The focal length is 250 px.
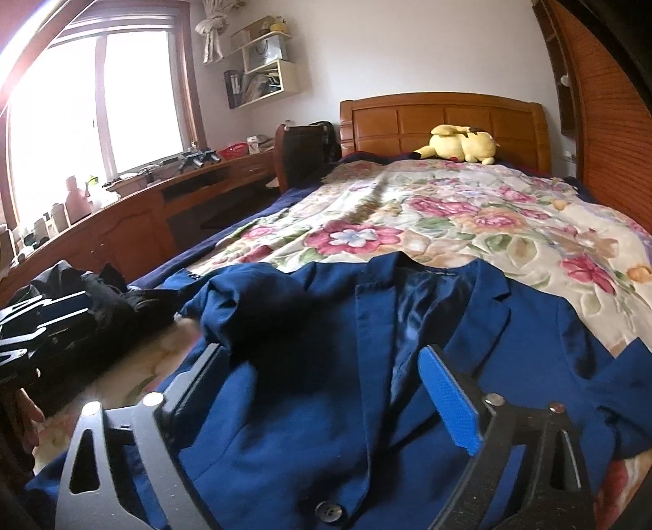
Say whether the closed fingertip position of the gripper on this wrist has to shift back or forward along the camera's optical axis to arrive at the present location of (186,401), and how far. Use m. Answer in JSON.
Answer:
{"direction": "back", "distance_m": 0.060}

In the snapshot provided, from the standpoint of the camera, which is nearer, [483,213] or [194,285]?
[194,285]

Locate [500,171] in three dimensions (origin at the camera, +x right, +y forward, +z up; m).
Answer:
(0.874, 0.960, 0.531)

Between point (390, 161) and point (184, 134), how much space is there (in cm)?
143.5

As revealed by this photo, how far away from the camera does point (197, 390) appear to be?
78 millimetres

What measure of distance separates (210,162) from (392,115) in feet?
3.868

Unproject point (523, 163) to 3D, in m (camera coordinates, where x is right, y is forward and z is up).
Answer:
(1.207, 1.077, 0.698)

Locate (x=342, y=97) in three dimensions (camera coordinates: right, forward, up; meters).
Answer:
(0.128, 1.478, 1.282)

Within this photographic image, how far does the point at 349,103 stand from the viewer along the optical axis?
1449mm

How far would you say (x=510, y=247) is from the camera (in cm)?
41.8

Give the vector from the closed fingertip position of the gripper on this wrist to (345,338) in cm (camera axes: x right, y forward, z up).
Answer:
(2.4, 15.7, -3.1)

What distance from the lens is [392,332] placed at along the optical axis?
0.922ft

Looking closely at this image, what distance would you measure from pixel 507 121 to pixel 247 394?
1.797 m

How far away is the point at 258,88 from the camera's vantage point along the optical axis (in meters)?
1.496

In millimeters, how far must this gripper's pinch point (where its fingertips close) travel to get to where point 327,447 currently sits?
104

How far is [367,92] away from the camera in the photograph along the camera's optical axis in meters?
1.394

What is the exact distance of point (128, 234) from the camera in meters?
0.844

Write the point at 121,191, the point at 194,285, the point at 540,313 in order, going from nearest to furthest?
the point at 540,313
the point at 194,285
the point at 121,191

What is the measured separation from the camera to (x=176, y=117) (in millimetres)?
1343

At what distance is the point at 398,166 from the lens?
1.197 metres

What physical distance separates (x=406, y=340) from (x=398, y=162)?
4.051 feet

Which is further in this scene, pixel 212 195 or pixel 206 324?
pixel 212 195

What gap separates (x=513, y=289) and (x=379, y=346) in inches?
8.06

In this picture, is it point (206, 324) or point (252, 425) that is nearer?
point (252, 425)

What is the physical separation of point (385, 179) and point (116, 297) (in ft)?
3.567

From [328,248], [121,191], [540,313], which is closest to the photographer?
[540,313]

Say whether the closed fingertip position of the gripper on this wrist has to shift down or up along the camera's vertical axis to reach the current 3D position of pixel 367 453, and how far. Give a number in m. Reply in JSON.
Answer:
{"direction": "down", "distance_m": 0.097}
